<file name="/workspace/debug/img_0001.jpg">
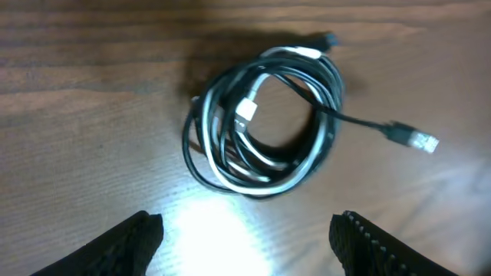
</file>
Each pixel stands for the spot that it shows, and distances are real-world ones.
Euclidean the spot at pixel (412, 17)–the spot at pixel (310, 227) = 23.4cm
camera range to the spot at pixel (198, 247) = 21.3cm
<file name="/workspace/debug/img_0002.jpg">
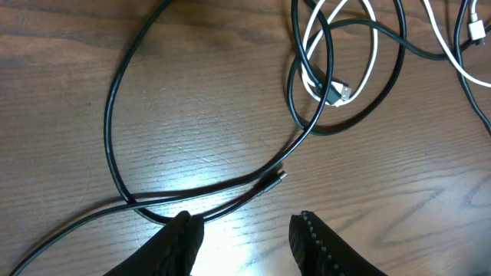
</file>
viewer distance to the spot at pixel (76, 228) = 18.6cm
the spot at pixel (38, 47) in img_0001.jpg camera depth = 15.6cm
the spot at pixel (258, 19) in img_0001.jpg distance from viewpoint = 19.8cm
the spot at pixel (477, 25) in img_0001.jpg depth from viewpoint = 27.7cm
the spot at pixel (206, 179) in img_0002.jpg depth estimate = 20.6cm
